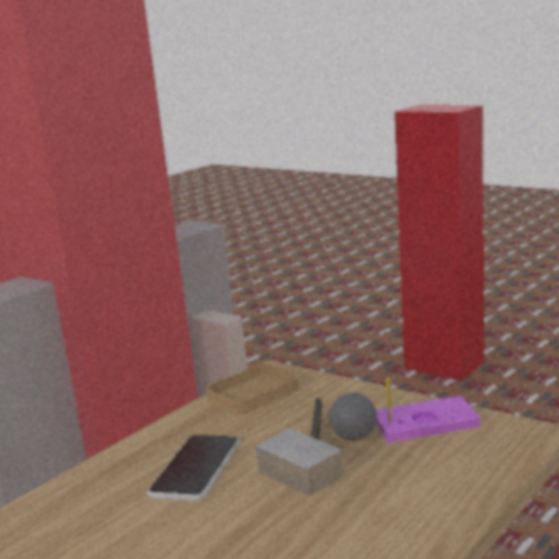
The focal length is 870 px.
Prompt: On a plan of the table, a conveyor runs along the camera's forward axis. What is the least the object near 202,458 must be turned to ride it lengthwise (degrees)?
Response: 18 degrees.

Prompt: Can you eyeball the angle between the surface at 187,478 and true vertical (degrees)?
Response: 90 degrees.

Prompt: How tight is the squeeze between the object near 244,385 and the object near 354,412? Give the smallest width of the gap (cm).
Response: 15cm.

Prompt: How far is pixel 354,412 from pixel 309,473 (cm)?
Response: 13cm.

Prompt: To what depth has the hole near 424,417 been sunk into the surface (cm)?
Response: 1cm.

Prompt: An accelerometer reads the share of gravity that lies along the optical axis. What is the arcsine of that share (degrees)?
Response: 17 degrees.

